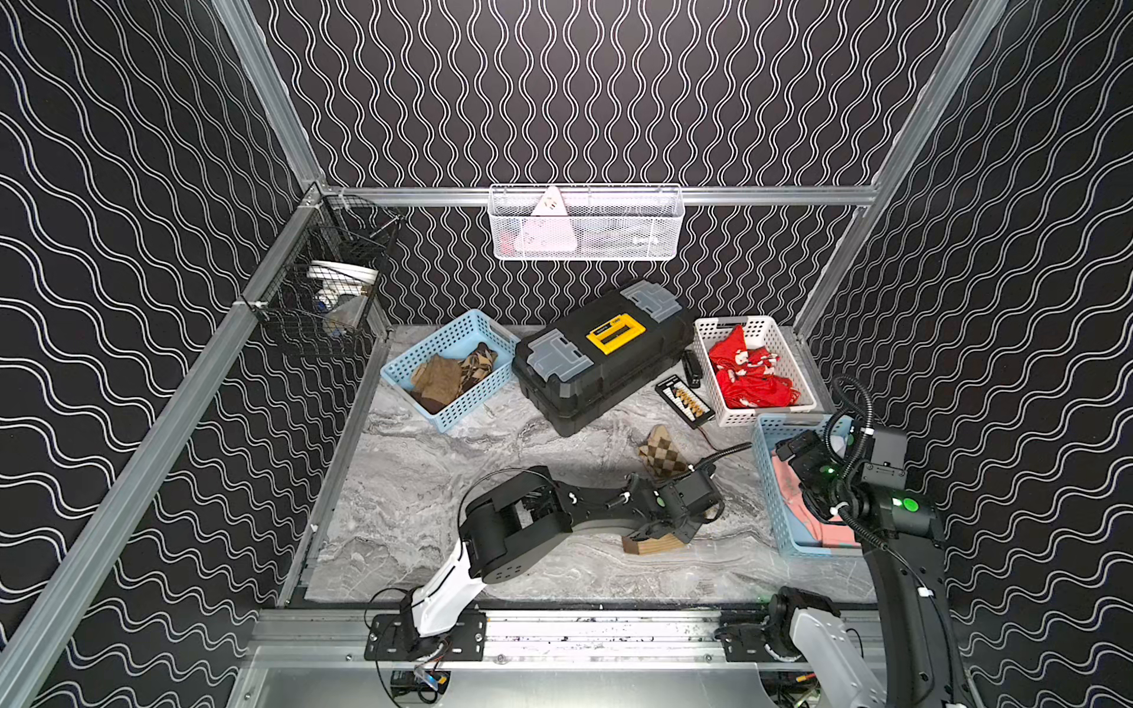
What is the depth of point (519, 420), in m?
1.05
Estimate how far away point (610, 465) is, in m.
0.97
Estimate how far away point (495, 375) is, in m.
1.04
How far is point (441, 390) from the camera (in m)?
1.00
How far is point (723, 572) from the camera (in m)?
0.83
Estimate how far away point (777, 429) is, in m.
0.98
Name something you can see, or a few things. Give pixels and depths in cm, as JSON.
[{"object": "brown sock", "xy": [435, 382], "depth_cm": 100.5}, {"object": "tan argyle sock", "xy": [480, 363], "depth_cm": 106.0}, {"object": "red white striped sock", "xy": [749, 390], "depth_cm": 100.1}, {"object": "red santa sock", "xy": [732, 364], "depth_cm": 103.4}, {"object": "black toolbox yellow handle", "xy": [559, 367], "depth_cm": 90.9}, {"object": "black stapler", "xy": [691, 367], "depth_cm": 110.2}]
